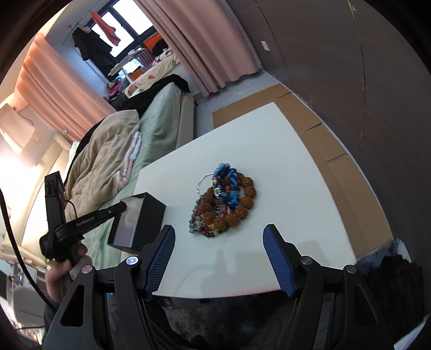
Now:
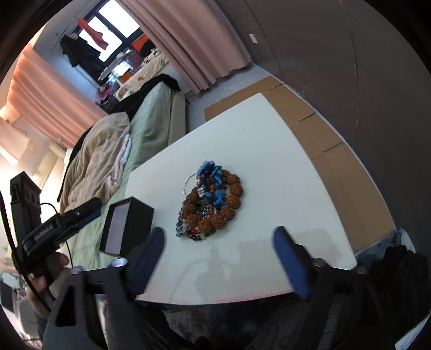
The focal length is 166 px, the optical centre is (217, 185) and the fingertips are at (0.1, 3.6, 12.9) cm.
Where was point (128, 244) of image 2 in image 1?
[140, 239]
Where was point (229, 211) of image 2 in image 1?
[244, 211]
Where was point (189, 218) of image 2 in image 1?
[205, 215]
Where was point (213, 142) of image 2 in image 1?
[228, 146]
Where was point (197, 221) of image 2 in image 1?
[212, 218]
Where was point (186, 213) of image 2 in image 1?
[202, 211]
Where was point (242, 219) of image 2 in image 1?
[254, 219]
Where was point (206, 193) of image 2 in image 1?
[222, 193]
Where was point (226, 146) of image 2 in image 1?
[241, 151]
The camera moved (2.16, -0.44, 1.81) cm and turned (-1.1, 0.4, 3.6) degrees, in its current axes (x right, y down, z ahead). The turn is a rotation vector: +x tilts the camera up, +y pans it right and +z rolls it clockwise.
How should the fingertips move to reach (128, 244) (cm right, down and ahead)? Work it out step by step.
Match in image 1: (140, 239)
Lens distortion: too large to triangulate
Depth ≈ 24.9 cm
Right of the camera ≈ -15.7 cm
Down from the camera ≈ 10.4 cm
Offset = (right, down, depth) − fingertips = (-15.7, 10.4, 24.9) − (0.1, 3.6, 12.9) = (-15.8, 6.8, 12.0) cm
Between the fingers? no
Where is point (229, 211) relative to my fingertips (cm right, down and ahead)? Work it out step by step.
Match in image 1: (244, 211)
Lens distortion: small
Corrected for the turn = (244, 211) rotated by (1.1, -0.4, -3.6) degrees = (244, 206)
Disparity in x = 244 − 229 = 15 px
Pixels from centre = 244 − 217 = 27 px
Depth = (focal length × move right − pixels from centre × move ahead) ÷ disparity = (166 × 2.16 − 27 × 1.81) ÷ 15 = (358.56 − 48.87) ÷ 15 = 309.69 ÷ 15 = 20.6 cm
Right of the camera = (x − centre x) × depth ÷ focal length = (229 − 217) × 20.6 ÷ 166 = 1.5 cm
Down from the camera = (y − centre y) × depth ÷ focal length = (211 − 185) × 20.6 ÷ 166 = 3.2 cm
Offset = (right, down, depth) − fingertips = (1.5, 3.2, 20.6) − (0.1, 3.6, 12.9) = (1.4, -0.4, 7.7) cm
Between the fingers? no
